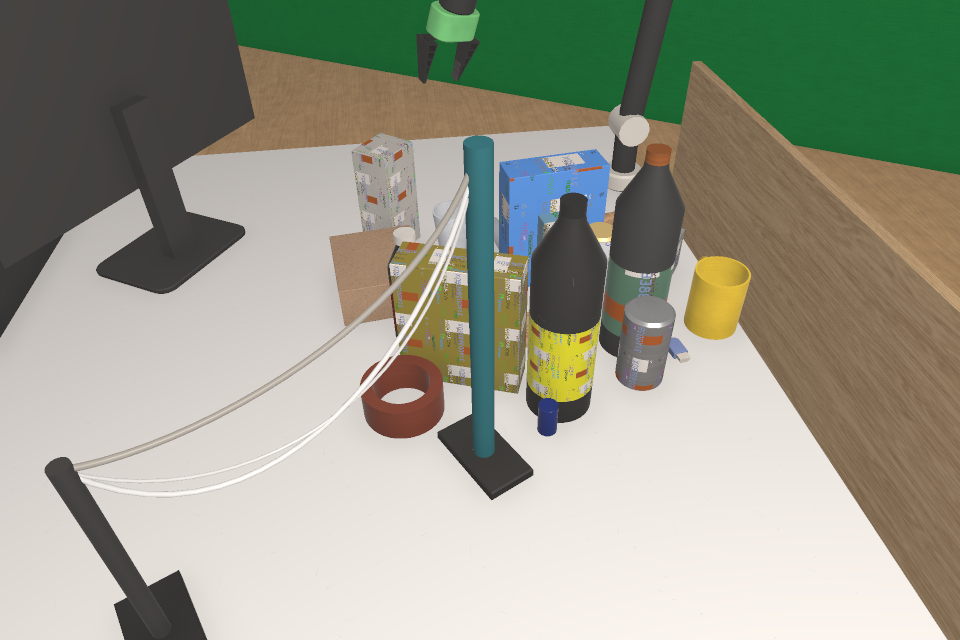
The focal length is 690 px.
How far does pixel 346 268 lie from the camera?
108.2 centimetres

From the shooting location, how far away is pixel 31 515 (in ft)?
2.686

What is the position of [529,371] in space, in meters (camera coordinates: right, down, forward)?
(0.064, 0.067, 0.899)

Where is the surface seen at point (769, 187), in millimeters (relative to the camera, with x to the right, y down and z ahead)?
(541, -247, 1293)

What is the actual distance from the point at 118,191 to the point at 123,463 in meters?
0.463

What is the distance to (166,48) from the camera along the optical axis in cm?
111.7

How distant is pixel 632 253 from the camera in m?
0.897

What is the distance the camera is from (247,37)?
4194mm

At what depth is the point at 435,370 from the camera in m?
0.929

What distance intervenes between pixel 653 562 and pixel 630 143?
2.732 ft

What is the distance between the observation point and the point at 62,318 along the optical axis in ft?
3.622

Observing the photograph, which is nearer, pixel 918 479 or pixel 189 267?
pixel 918 479

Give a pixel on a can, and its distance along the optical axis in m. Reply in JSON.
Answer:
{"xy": [644, 342], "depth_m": 0.900}

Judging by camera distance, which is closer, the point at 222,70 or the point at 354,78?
the point at 222,70

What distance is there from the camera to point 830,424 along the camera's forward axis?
1.171 meters

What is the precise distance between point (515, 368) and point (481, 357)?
188mm

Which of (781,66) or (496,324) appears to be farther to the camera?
(781,66)

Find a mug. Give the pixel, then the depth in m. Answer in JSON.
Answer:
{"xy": [716, 302], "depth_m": 0.998}

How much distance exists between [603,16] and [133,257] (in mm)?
2595
